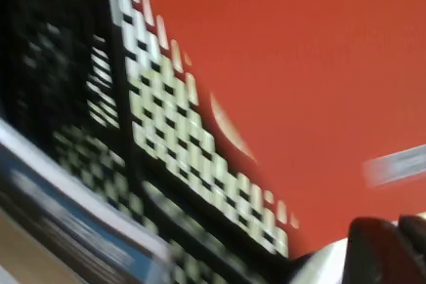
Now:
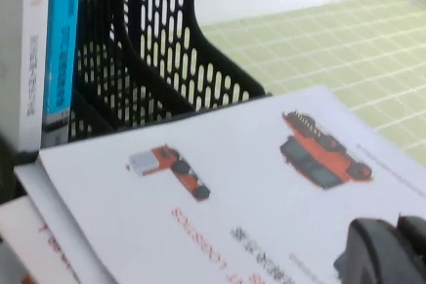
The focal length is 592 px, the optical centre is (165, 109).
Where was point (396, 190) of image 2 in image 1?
out of view
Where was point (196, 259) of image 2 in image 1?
out of view
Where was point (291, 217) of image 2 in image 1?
out of view
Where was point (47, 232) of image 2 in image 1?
out of view
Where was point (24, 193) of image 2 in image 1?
out of view
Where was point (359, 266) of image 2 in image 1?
on the gripper
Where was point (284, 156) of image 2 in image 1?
out of view
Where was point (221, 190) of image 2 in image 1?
out of view
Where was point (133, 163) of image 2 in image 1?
out of view
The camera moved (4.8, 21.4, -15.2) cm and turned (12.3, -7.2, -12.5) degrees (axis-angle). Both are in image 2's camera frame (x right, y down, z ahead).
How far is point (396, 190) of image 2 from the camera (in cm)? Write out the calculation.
Match in image 1: out of view, so can't triangulate
Depth: about 46.1 cm
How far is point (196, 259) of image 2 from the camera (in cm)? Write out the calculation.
Match in image 1: out of view, so can't triangulate
Depth: about 35.9 cm
